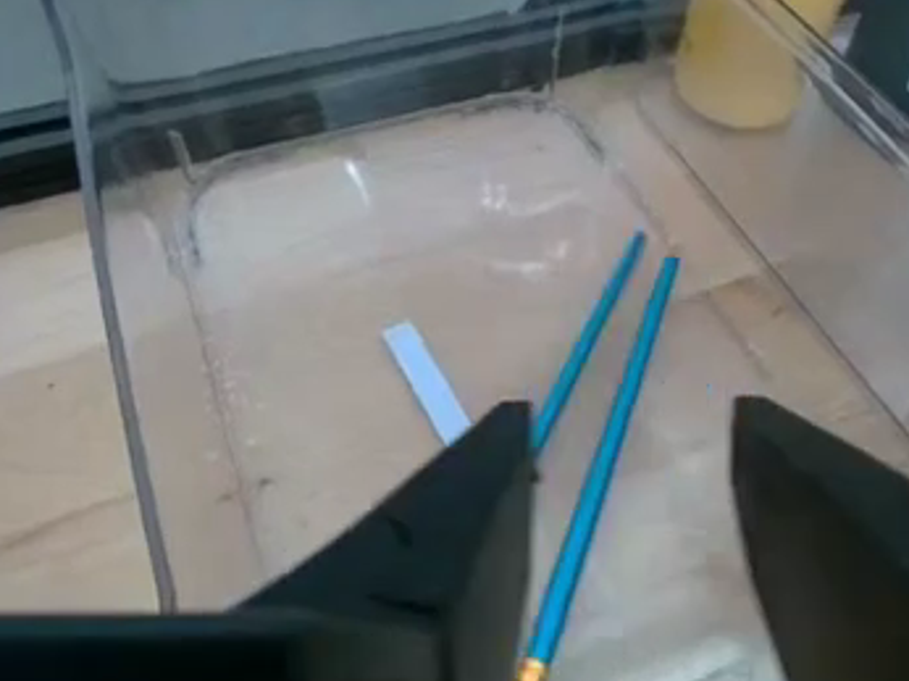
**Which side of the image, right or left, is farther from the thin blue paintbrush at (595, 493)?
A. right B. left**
B

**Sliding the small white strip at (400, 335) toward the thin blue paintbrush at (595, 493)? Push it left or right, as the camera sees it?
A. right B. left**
A

